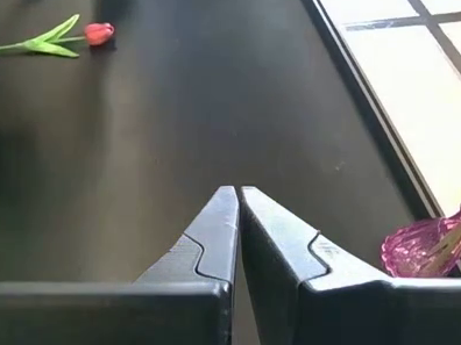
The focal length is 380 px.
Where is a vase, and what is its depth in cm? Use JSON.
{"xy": [418, 256], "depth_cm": 40.8}
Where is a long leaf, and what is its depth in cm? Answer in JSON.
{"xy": [59, 30], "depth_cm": 70.8}
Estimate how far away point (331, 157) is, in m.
0.560
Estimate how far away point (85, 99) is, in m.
0.613
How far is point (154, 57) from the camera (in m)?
0.678
